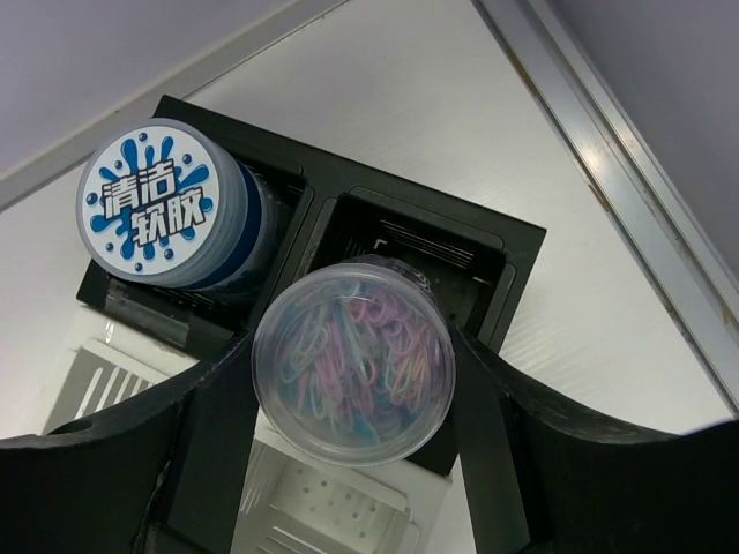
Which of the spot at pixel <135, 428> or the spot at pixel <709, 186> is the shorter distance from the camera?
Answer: the spot at pixel <135, 428>
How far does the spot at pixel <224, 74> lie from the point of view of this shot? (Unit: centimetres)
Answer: ~36.3cm
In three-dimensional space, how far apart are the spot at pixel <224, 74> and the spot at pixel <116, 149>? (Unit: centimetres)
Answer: ~22.1cm
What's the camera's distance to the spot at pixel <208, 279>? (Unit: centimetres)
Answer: ~18.7cm
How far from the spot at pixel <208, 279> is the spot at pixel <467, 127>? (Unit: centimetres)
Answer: ~22.3cm
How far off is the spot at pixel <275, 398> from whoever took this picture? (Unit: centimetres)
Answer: ~13.7cm
